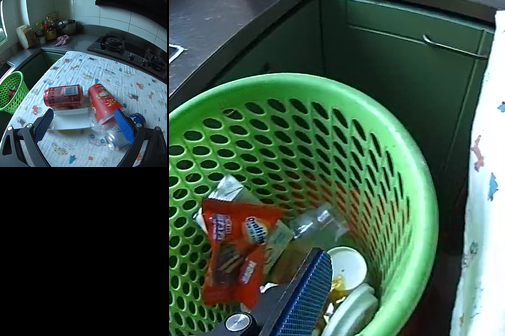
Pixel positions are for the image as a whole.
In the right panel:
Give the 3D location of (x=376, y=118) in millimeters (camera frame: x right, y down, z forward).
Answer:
(32, -41, 278)

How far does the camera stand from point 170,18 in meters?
0.497

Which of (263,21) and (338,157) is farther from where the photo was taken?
(263,21)

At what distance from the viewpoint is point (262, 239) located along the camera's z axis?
323 millimetres

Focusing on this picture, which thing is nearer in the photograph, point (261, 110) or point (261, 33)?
point (261, 110)

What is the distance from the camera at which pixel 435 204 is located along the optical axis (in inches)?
8.71

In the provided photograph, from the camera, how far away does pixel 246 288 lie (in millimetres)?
314

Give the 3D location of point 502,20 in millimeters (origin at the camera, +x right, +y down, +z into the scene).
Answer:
(233, -223, 425)

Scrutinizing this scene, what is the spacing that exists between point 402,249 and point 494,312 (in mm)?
90

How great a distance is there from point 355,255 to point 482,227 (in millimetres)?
170

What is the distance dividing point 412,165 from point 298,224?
0.730ft

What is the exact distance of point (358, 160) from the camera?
13.09 inches

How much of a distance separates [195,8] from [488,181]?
0.532 m

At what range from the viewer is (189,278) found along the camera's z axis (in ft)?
1.052

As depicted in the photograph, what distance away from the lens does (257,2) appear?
49.2 centimetres

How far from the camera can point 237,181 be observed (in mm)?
351

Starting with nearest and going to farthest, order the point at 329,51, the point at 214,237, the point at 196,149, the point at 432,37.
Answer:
the point at 214,237 < the point at 196,149 < the point at 432,37 < the point at 329,51
